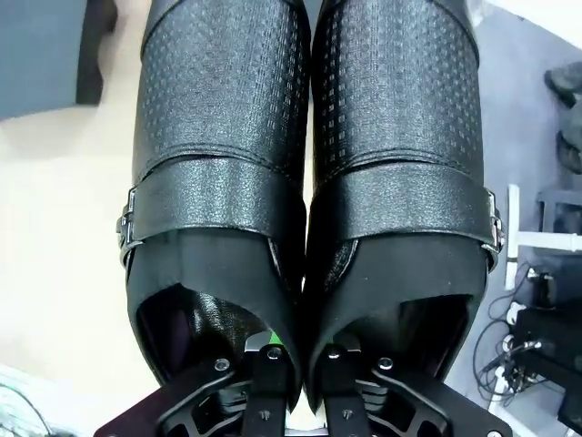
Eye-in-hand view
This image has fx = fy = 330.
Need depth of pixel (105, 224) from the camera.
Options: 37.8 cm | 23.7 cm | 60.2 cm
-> 37.8 cm
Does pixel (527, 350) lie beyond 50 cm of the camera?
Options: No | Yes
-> Yes
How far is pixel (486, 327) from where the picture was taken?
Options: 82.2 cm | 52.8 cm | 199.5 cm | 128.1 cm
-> 128.1 cm
